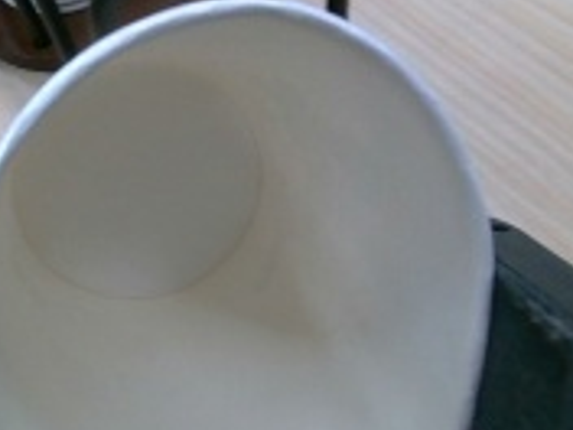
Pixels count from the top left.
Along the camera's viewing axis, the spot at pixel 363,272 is 4 inches out.
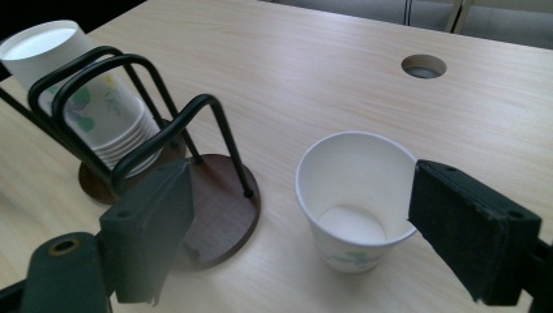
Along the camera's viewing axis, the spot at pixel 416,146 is 10 inches out.
